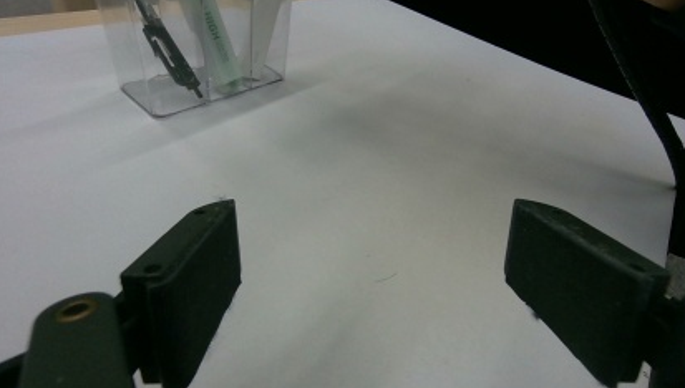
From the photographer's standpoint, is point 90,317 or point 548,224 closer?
point 90,317

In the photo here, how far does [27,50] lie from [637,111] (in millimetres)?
642

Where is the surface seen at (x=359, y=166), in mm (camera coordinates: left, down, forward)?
(-12, -20, 260)

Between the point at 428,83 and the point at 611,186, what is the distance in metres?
0.196

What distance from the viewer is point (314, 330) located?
0.540 feet

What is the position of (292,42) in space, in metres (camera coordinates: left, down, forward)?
(0.056, -0.172, 0.405)

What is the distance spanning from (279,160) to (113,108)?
0.128m

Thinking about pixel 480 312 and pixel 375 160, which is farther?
pixel 375 160

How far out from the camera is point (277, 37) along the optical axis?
29.9 centimetres

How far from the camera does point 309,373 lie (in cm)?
15.0

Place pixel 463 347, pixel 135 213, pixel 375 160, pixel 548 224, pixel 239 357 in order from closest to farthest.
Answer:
1. pixel 548 224
2. pixel 239 357
3. pixel 463 347
4. pixel 135 213
5. pixel 375 160

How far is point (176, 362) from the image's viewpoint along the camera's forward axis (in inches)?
2.60

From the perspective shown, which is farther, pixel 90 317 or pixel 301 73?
pixel 301 73

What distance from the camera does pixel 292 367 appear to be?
151 millimetres

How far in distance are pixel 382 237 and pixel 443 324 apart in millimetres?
59

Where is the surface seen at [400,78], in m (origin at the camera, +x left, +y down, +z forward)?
(-0.062, -0.124, 0.384)

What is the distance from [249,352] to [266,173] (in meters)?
0.117

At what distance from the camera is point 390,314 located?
7.00 inches

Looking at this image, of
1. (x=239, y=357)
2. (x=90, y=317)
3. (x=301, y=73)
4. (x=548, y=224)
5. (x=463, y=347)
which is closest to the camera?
(x=90, y=317)

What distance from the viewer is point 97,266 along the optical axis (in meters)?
0.168

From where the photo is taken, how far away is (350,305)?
17.8cm

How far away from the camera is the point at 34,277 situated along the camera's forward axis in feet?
0.519

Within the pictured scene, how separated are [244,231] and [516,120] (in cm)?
30.0
